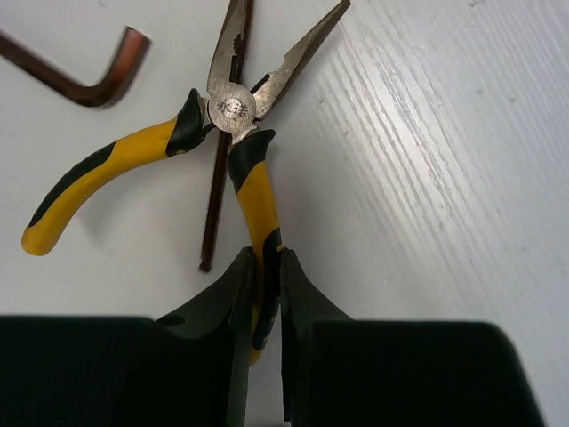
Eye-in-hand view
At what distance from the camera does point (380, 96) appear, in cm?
Close to 15.2 cm.
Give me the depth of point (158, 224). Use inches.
Depth: 7.1 in.
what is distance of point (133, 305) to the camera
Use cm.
Somewhere near 19.1 cm.
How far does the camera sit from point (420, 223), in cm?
About 15.9 cm from the camera.
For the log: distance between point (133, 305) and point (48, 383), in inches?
Approximately 6.9 in.
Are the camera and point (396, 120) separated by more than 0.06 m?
yes
